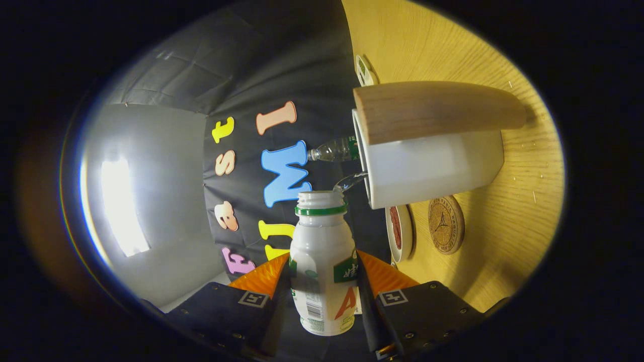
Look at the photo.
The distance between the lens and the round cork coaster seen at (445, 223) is 16 centimeters.
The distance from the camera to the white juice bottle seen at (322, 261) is 10 centimeters.
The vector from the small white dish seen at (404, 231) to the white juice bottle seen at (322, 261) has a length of 24 centimeters.
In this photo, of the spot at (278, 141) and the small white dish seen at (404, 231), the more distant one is the spot at (278, 141).
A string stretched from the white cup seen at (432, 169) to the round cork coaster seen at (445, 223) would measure 14 centimeters.
